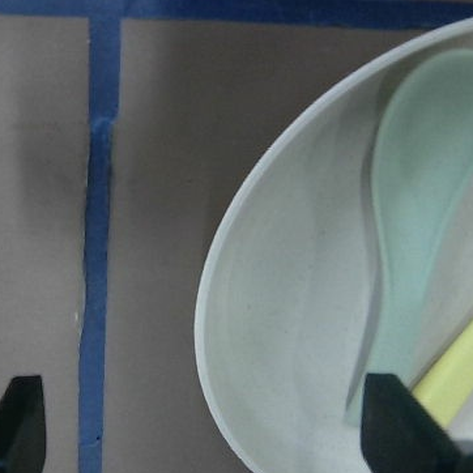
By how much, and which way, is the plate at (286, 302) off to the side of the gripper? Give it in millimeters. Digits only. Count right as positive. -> 35
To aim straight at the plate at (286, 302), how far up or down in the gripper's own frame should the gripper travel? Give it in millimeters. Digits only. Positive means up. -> 2
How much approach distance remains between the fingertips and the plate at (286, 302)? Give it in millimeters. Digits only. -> 78
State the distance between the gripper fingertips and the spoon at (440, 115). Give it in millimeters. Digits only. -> 128
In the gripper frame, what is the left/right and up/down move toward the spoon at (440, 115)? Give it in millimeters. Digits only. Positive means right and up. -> 83, 72
